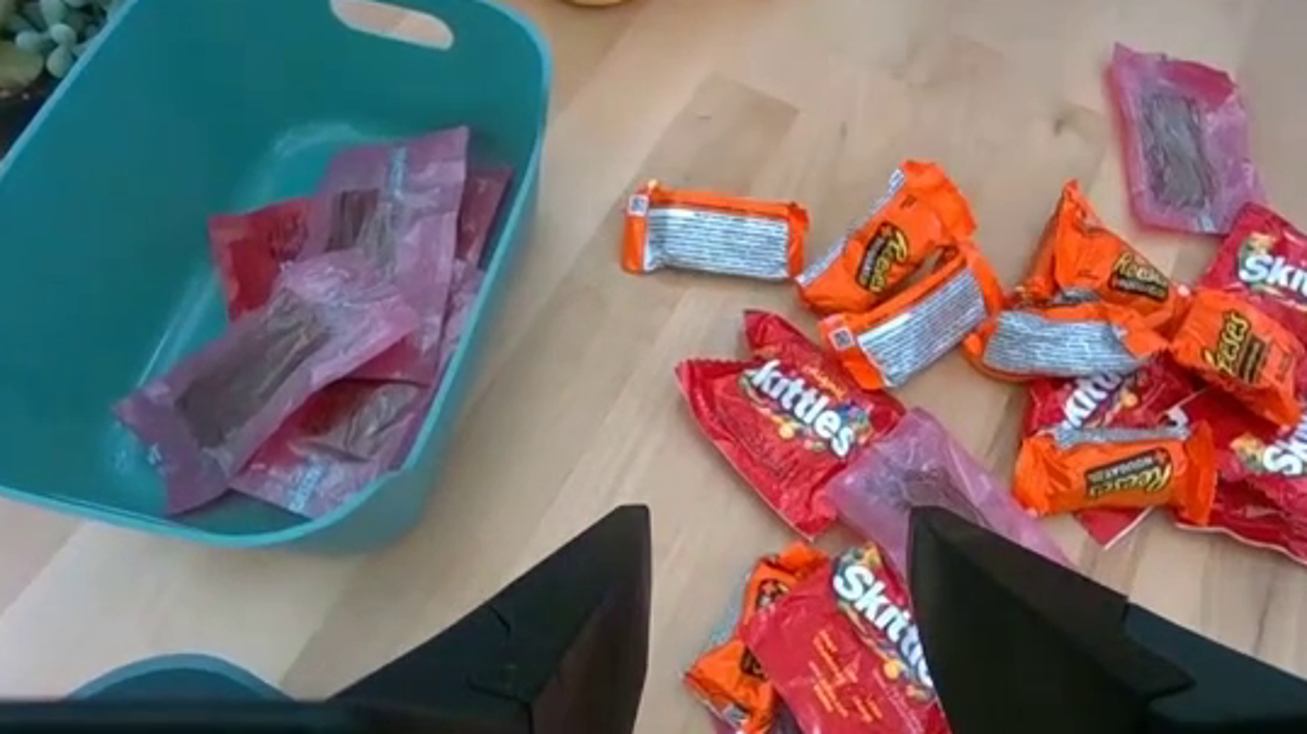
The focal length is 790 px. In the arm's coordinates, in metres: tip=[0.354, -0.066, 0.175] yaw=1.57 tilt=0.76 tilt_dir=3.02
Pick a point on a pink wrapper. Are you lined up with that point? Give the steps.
Pink wrapper: at (207, 411)
Going straight down, the gripper lands at: (694, 662)
Error right in the image: about -0.176 m
Error up in the image: about 0.084 m
Image right, in the arm's axes = (cos(yaw), sin(yaw)) = (cos(1.57), sin(1.57)) = (0.001, 1.000)
Image up, in the arm's axes = (-sin(yaw), cos(yaw)) = (-1.000, 0.001)
Move = error right * image right + error up * image up = -0.176 * (0.001, 1.000) + 0.084 * (-1.000, 0.001) = (-0.084, -0.176) m
Goal = tip + move = (0.354, -0.066) + (-0.084, -0.176) = (0.270, -0.242) m
Distance to move = sqrt((-0.084)^2 + (-0.176)^2) = 0.195 m
Lined up (within 0.02 m)? 0.195 >= 0.02, so no
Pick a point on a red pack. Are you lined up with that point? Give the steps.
Red pack: at (785, 411)
Going straight down, the gripper lands at: (694, 662)
Error right in the image: about 0.035 m
Error up in the image: about 0.092 m
Image right, in the arm's axes = (cos(yaw), sin(yaw)) = (cos(1.57), sin(1.57)) = (0.001, 1.000)
Image up, in the arm's axes = (-sin(yaw), cos(yaw)) = (-1.000, 0.001)
Move = error right * image right + error up * image up = 0.035 * (0.001, 1.000) + 0.092 * (-1.000, 0.001) = (-0.092, 0.035) m
Goal = tip + move = (0.354, -0.066) + (-0.092, 0.035) = (0.262, -0.031) m
Distance to move = sqrt((-0.092)^2 + 0.035^2) = 0.098 m
Lined up (within 0.02 m)? 0.098 >= 0.02, so no
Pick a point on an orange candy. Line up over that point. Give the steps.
Orange candy: at (1087, 465)
Going straight down, the gripper lands at: (694, 662)
Error right in the image: about 0.147 m
Error up in the image: about 0.071 m
Image right, in the arm's axes = (cos(yaw), sin(yaw)) = (cos(1.57), sin(1.57)) = (0.001, 1.000)
Image up, in the arm's axes = (-sin(yaw), cos(yaw)) = (-1.000, 0.001)
Move = error right * image right + error up * image up = 0.147 * (0.001, 1.000) + 0.071 * (-1.000, 0.001) = (-0.071, 0.147) m
Goal = tip + move = (0.354, -0.066) + (-0.071, 0.147) = (0.283, 0.081) m
Distance to move = sqrt((-0.071)^2 + 0.147^2) = 0.163 m
Lined up to begin with (within 0.02 m)? 0.163 >= 0.02, so no
